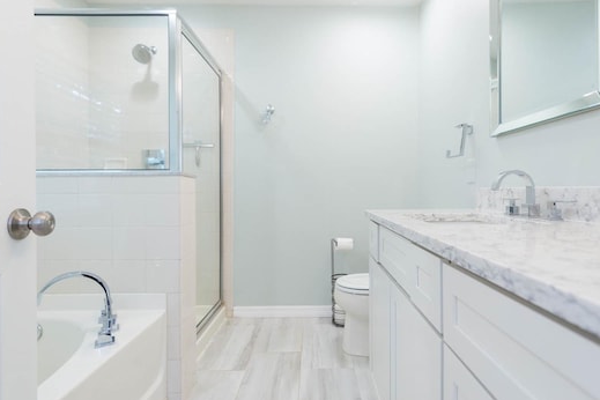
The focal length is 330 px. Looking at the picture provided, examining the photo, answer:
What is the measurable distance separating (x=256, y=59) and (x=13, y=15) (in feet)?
7.09

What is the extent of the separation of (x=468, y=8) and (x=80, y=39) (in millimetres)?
2362

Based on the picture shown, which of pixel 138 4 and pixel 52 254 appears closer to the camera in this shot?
pixel 52 254

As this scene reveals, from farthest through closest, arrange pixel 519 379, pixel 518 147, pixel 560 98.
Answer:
pixel 518 147, pixel 560 98, pixel 519 379

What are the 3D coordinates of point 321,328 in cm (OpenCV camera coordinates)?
(16, 94, 241)

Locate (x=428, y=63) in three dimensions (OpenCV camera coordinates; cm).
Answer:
(96, -102, 242)

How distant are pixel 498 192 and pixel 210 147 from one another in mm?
1848

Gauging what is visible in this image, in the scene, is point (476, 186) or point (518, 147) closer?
point (518, 147)

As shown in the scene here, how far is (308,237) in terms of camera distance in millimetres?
2660

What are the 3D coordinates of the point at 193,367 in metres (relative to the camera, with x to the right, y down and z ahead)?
(-0.55, 0.88, 1.76)

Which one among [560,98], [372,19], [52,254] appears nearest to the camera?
[560,98]

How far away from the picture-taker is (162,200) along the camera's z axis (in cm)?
159

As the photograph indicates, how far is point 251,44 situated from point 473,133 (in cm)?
182

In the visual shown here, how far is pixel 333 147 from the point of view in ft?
8.70

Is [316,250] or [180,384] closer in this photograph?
[180,384]

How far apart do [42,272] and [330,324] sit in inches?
70.6

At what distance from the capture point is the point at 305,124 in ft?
8.69

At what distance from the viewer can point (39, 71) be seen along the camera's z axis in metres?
2.07

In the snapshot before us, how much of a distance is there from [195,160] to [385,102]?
1548 millimetres

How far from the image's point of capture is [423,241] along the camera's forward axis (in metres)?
0.73

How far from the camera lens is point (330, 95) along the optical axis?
265cm

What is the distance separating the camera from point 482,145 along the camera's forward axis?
1702 mm

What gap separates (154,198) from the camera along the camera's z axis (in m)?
1.59
